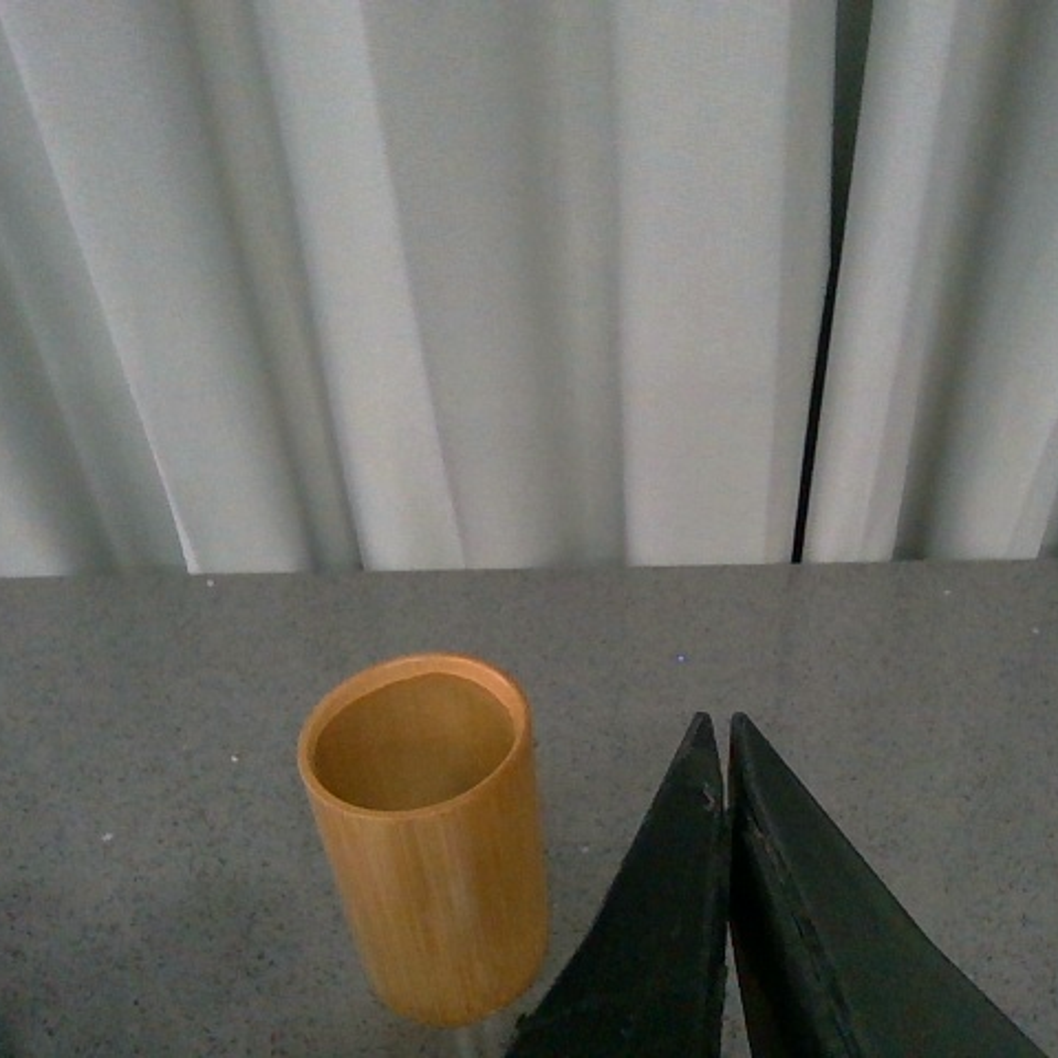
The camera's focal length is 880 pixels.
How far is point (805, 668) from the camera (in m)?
0.531
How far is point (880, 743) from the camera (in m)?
0.477
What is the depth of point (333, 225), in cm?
49.6
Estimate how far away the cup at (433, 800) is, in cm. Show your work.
Real span ≈ 14.5 cm
Edge pixels: (389, 661), (499, 1007)
Apparent span = √((499 − 389)² + (1007 − 661)²) = 363 px
Depth = focal length × real span ÷ apparent span = 880 × 14.5 ÷ 363 = 35.2 cm
